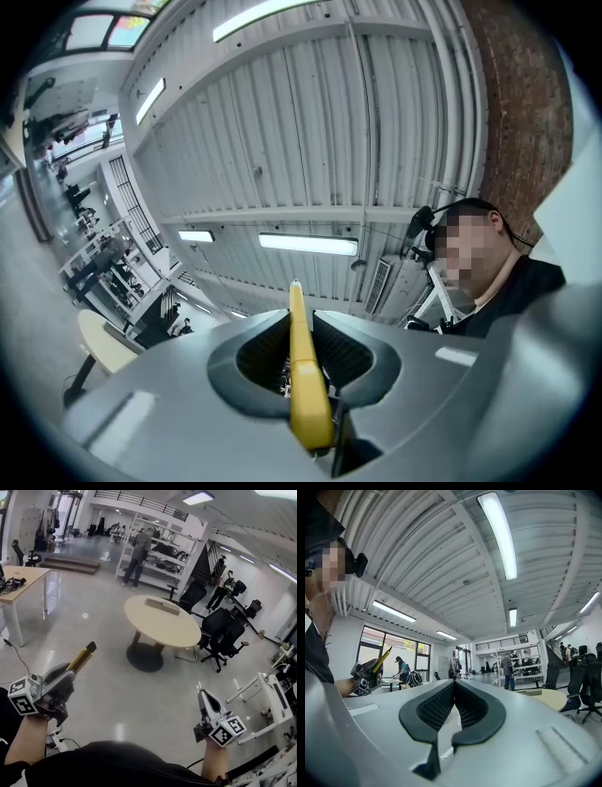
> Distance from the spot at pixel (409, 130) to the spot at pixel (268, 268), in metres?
about 2.95 m
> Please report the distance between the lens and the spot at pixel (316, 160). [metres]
about 1.41 m
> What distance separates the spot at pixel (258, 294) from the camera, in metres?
about 3.17 m
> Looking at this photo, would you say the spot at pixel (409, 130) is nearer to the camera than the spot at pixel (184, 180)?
yes
